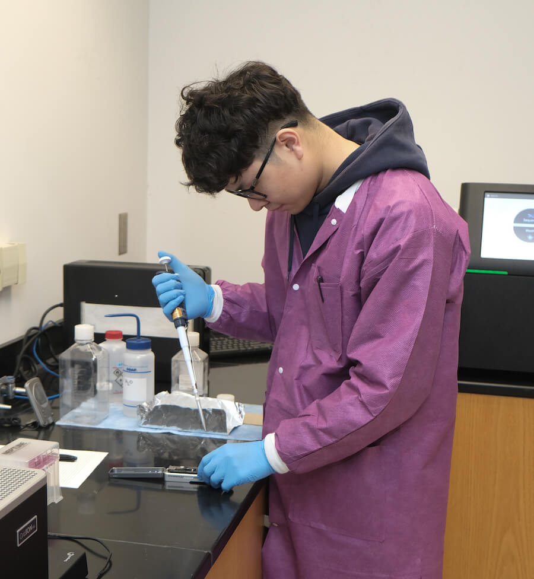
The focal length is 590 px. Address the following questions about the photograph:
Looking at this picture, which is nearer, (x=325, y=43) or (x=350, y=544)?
(x=350, y=544)

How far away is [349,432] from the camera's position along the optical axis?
0.93 m

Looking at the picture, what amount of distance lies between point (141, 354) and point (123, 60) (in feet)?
3.96

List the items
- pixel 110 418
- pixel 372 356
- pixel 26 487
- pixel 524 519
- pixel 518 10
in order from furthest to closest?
pixel 518 10
pixel 524 519
pixel 110 418
pixel 372 356
pixel 26 487

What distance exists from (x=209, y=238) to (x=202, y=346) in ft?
2.73

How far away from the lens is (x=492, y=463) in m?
1.57

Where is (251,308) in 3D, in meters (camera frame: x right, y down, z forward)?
(-0.03, 0.04, 1.33)

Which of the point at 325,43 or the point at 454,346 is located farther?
the point at 325,43

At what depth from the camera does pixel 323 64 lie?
7.07 feet

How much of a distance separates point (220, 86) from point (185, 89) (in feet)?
0.40

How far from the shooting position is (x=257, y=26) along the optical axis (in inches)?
85.4

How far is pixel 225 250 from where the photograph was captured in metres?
2.32

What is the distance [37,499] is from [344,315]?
0.57 meters

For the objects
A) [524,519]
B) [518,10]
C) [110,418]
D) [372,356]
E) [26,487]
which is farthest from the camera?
[518,10]

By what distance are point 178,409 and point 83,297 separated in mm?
464

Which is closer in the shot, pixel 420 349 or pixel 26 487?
pixel 26 487

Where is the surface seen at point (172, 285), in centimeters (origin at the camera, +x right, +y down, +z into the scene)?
(-20, -1, 123)

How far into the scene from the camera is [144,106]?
7.39ft

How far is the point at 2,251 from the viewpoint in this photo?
1.38 meters

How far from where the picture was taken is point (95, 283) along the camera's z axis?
4.96ft

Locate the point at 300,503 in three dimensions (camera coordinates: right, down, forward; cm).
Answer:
(6, 39, 107)

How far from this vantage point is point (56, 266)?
1.69m

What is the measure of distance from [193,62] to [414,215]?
159cm
